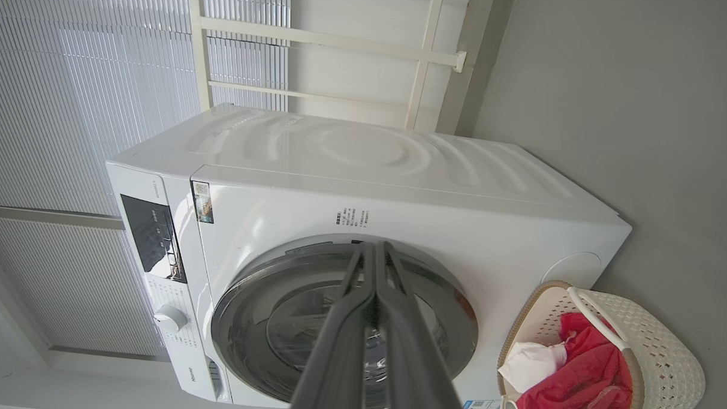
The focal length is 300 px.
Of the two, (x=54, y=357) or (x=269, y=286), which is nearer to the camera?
(x=269, y=286)

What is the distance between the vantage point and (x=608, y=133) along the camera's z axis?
0.590 meters

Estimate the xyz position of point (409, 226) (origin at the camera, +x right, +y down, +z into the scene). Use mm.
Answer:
(72, 35, 465)

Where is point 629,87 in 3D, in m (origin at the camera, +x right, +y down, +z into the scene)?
(0.509, -0.225, 0.554)

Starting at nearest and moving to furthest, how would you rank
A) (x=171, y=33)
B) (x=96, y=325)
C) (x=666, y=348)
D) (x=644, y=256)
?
1. (x=666, y=348)
2. (x=644, y=256)
3. (x=171, y=33)
4. (x=96, y=325)

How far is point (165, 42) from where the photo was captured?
1297 mm

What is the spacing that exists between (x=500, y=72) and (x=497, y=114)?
0.158m

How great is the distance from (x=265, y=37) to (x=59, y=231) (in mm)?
1699

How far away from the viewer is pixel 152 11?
1.249 metres

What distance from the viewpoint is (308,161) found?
1.759 feet

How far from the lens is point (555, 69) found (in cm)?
78.8

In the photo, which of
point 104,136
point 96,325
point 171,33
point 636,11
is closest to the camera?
point 636,11

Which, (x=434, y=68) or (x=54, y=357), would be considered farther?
(x=54, y=357)

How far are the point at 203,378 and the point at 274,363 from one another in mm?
205

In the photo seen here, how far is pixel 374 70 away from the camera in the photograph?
137.6cm

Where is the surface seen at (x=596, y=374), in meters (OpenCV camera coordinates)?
(0.367, 0.267, 0.427)

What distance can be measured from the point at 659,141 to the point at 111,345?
314.8 cm

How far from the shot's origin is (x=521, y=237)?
478mm

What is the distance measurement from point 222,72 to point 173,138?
0.974m

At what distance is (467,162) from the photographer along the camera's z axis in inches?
26.39

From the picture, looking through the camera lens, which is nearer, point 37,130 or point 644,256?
point 644,256

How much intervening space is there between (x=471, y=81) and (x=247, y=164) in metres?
1.007

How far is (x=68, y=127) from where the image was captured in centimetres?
143.7
